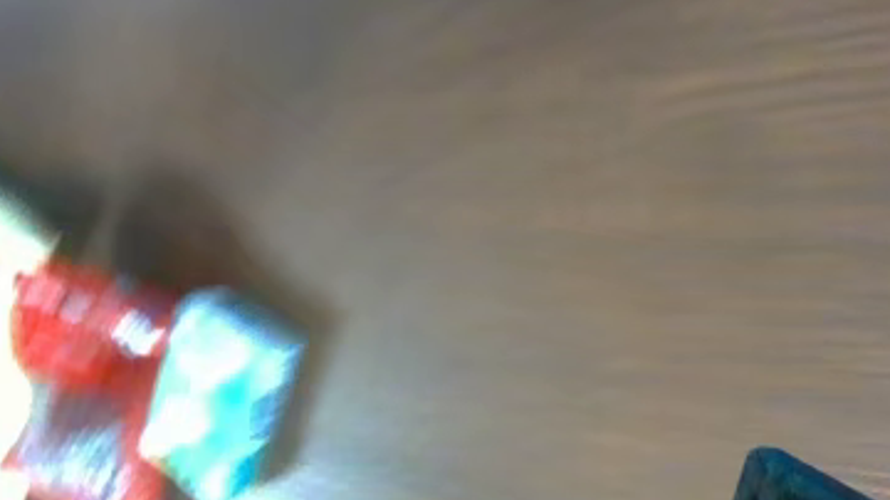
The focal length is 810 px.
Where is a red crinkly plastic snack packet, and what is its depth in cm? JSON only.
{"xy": [92, 323], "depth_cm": 37.8}
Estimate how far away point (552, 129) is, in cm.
26.7
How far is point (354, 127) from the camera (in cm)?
32.1
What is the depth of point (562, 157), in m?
0.265
